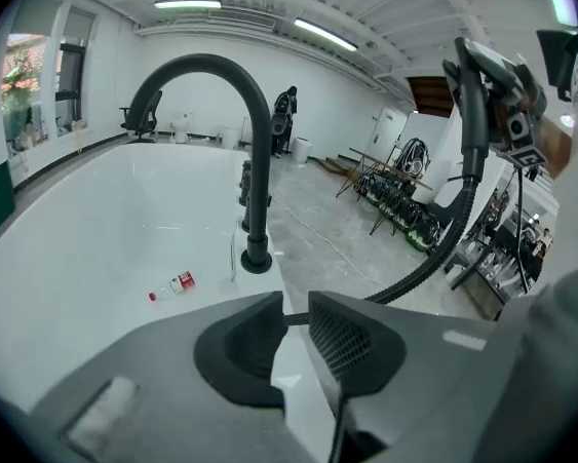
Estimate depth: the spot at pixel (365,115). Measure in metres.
3.45
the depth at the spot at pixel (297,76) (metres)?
2.57
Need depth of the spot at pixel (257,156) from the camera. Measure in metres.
0.17
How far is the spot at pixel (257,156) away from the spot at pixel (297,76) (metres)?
4.23
